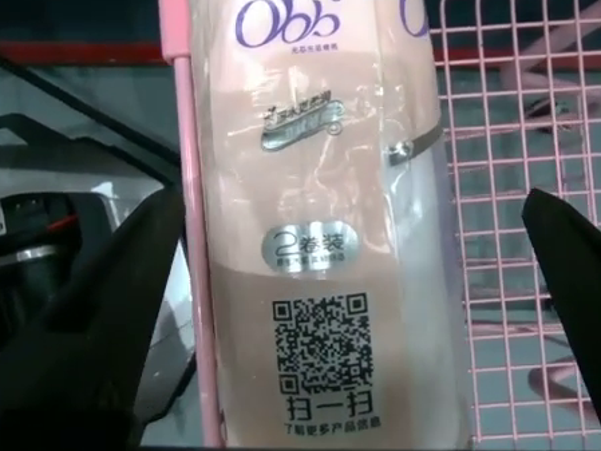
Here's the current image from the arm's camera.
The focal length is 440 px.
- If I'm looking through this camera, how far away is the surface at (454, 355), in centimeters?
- 13.6 centimeters
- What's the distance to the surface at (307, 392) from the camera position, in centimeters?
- 11.9 centimeters
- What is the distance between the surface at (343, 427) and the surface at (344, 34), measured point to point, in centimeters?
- 10.8 centimeters
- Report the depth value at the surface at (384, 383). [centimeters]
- 12.0 centimeters
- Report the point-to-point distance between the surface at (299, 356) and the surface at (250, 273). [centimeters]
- 2.7 centimeters
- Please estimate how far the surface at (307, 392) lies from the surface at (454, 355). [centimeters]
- 4.9 centimeters
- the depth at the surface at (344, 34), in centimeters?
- 12.2 centimeters
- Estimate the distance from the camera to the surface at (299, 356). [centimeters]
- 12.0 centimeters
